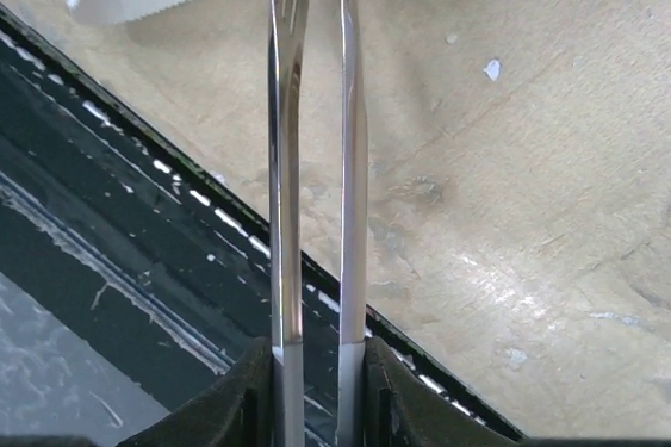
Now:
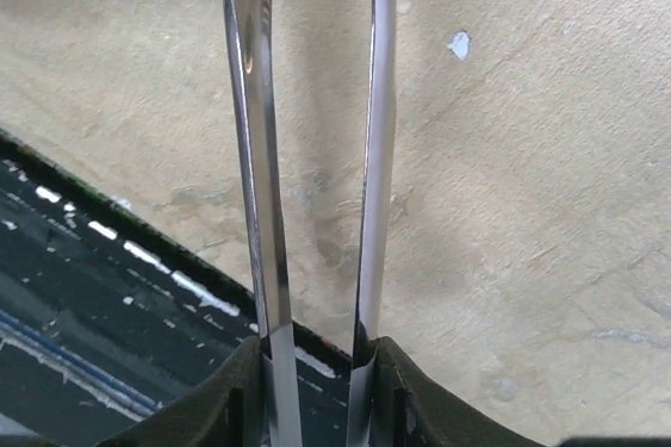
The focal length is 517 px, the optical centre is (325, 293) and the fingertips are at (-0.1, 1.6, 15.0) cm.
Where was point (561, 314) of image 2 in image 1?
[565, 294]
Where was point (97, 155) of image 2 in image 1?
[204, 138]
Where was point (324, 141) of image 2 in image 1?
[383, 137]
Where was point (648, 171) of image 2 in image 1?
[639, 177]
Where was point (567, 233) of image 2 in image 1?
[572, 224]
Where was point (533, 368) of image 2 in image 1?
[539, 342]
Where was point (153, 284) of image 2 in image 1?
[232, 245]
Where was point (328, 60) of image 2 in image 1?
[390, 75]
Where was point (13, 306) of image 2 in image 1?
[118, 257]
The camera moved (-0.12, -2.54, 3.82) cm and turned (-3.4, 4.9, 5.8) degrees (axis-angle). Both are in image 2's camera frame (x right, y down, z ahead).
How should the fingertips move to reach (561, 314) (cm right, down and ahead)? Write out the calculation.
In image 1: (565, 294)
Lens distortion: small
With the camera's turn undone = (565, 294) rotated by (3.4, -4.9, -5.8) degrees = (511, 242)
Parallax in y = 242 - 314 = -72 px
Pixels from centre = 242 - 293 = -51 px
Depth = (focal length × move down - pixels from centre × move ahead) / parallax = (517 × (-2.54) - (-51) × 3.82) / (-72) = (-1313.18 - (-194.82)) / (-72) = -1118.36 / (-72) = 15.5 cm
Right of the camera = (x - centre x) × depth / focal length = (561 - 325) × 15.5 / 517 = 7.1 cm
Down from the camera = (y - centre y) × depth / focal length = (314 - 293) × 15.5 / 517 = 0.6 cm
From the fingertips = (right, down, depth) - fingertips = (7.1, 0.6, 15.5) - (-0.1, 1.6, 15.0) = (7.2, -1.0, 0.5) cm
Between the fingers? no
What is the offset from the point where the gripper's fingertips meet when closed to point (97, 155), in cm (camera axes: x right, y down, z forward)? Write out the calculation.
In image 1: (204, 138)
Lens distortion: small
With the camera's turn undone = (204, 138) rotated by (3.4, -4.9, -5.8) degrees = (136, 115)
Parallax in y = 115 - 155 = -40 px
Pixels from centre = 115 - 293 = -178 px
Depth = (focal length × move down - pixels from centre × move ahead) / parallax = (517 × (-2.54) - (-178) × 3.82) / (-40) = (-1313.18 - (-679.96)) / (-40) = -633.22 / (-40) = 15.8 cm
Right of the camera = (x - centre x) × depth / focal length = (97 - 325) × 15.8 / 517 = -7.0 cm
Down from the camera = (y - centre y) × depth / focal length = (155 - 293) × 15.8 / 517 = -4.2 cm
From the fingertips = (right, down, depth) - fingertips = (-7.0, -4.2, 15.8) - (-0.1, 1.6, 15.0) = (-6.9, -5.8, 0.8) cm
Between the fingers? no
